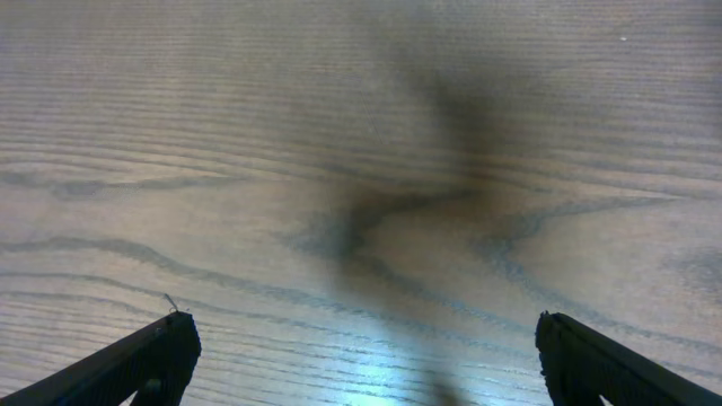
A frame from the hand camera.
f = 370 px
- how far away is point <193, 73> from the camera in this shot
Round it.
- ~26 cm
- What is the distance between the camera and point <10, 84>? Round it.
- ~29 cm
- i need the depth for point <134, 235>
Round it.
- ~25 cm
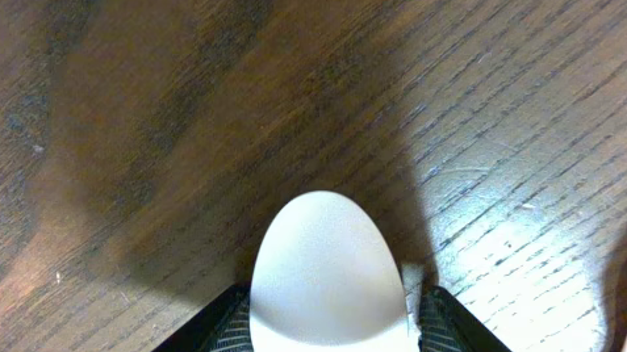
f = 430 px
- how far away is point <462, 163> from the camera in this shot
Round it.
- ~8 cm
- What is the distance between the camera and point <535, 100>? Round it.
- ~8 cm
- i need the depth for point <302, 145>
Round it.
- ~8 cm
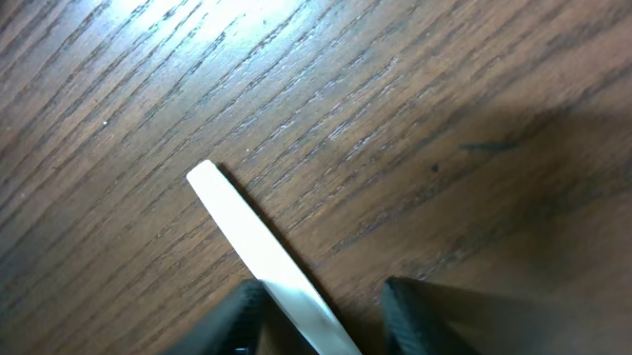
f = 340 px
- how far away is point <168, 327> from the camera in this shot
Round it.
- ~10 cm
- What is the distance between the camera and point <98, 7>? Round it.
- ~8 cm
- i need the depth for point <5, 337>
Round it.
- ~11 cm
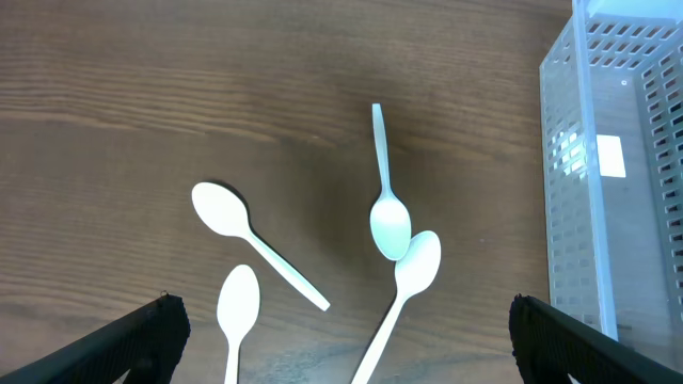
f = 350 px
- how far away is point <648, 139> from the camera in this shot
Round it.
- ~34 cm
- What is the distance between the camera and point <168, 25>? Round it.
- ~41 cm
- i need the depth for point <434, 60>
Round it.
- ~39 cm
